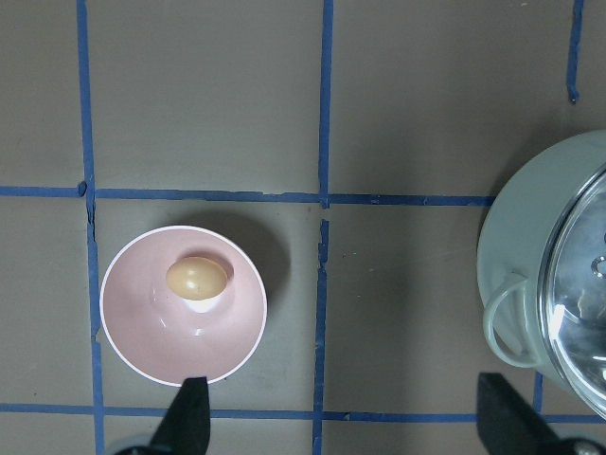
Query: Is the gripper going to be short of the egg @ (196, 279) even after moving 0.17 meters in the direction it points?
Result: yes
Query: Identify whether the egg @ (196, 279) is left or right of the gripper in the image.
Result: left
